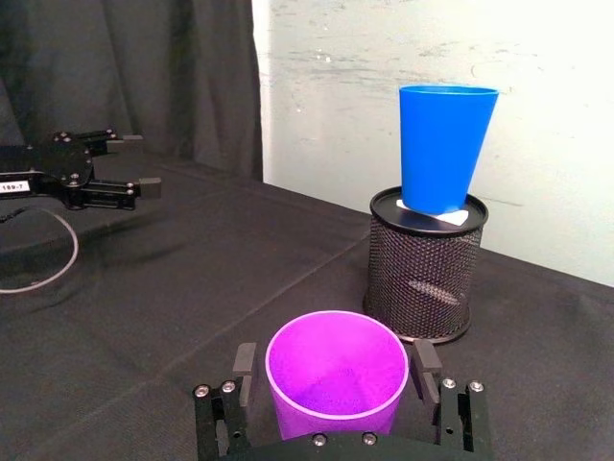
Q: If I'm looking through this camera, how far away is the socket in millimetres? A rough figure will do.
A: There isn't a socket in this view.
Q: Could you estimate how far the point at <549, 321> is from the camera in millimetres? A rough figure will do.
A: 310 mm
Q: Say the depth of the purple cup. (Unit: millimetres) A rough figure will do.
A: 174 mm
Q: How far away does the point at <532, 374> sit from the point where this was shot in millimetres? A rough figure will do.
A: 260 mm
